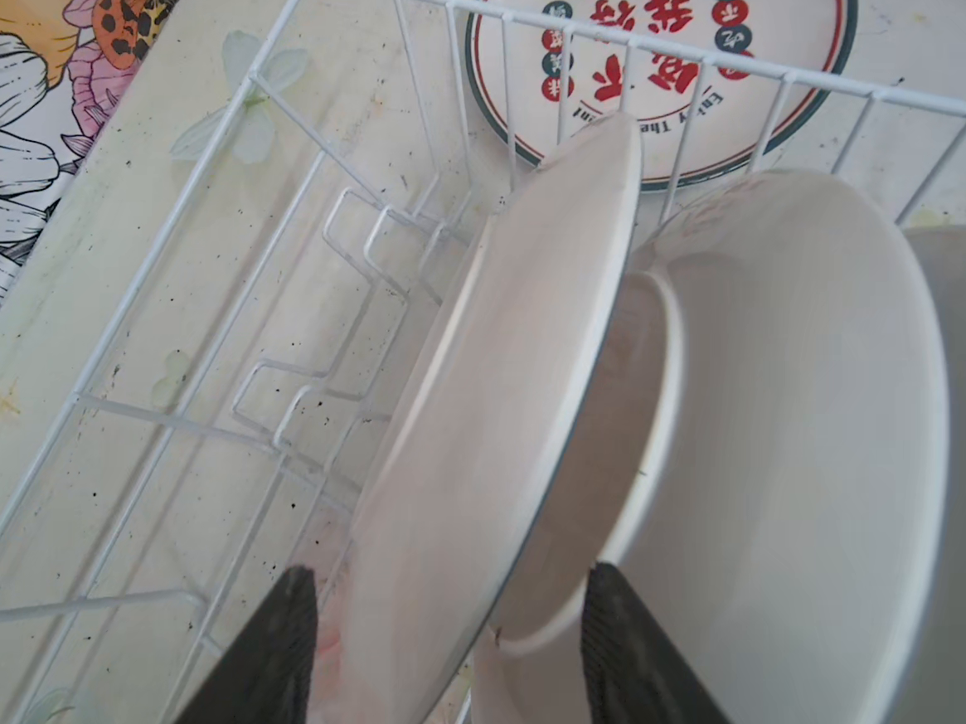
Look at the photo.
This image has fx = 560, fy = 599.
**Question:** Is the part of the dish rack at (114,582) lost if only the right half of the frame is kept?
**Answer:** yes

**Question:** If the dish rack at (114,582) were dragged vertically to the bottom of the photo, would the bottom-left quarter contain it?
**Answer:** yes

